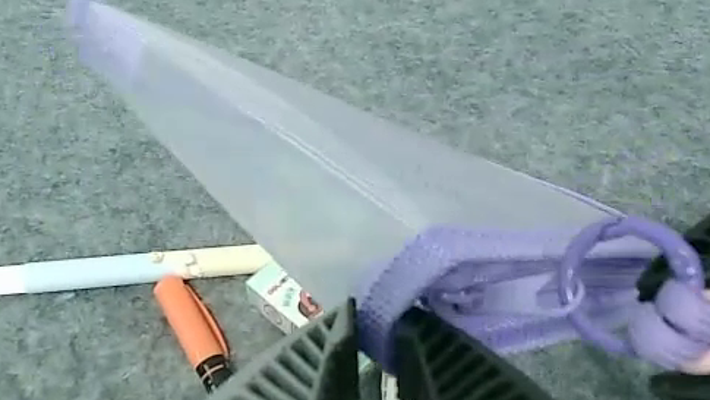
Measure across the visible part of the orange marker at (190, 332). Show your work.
Physical size ~ 1.6 cm
Edges: (177, 340), (216, 318)
Apparent size = sqrt((216 - 177)**2 + (340 - 318)**2) = 45 px
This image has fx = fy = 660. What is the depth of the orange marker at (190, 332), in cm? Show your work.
Distance from the camera = focal length * physical size / apparent size = 660 * 1.6 / 45 = 23.5 cm
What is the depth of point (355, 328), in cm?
11.9
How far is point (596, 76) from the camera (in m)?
0.391
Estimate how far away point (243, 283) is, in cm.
27.7
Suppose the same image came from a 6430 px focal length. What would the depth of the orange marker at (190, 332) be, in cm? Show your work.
Distance from the camera = focal length * physical size / apparent size = 6430 * 1.6 / 45 = 228.6 cm
